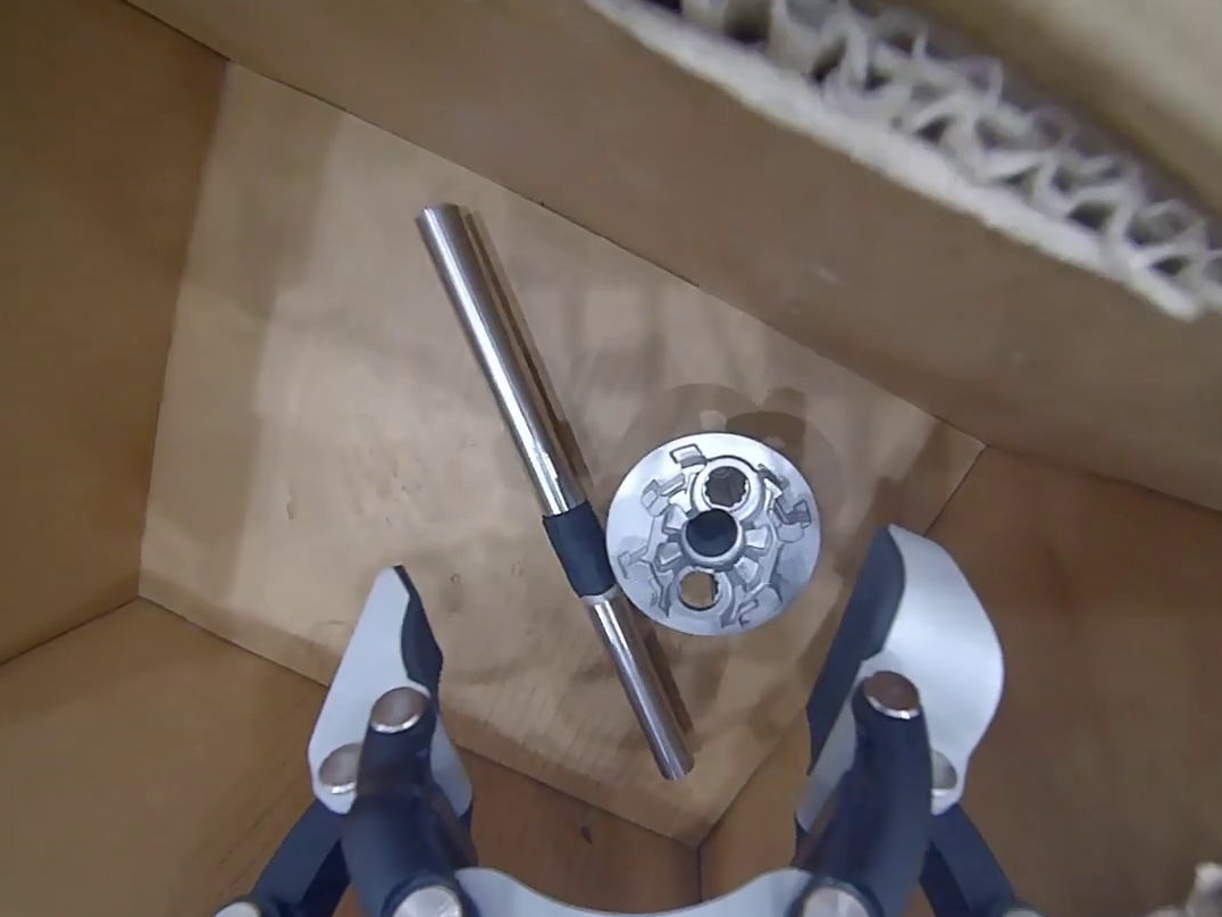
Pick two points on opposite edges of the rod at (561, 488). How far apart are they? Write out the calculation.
Physical span: about 23.0 cm
Edge pixels: (441, 204), (684, 776)
Span in pixels = sqrt((684 - 441)^2 + (776 - 204)^2) = 621 px
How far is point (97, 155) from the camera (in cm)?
14.6
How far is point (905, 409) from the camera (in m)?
0.193
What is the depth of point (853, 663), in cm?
9.6
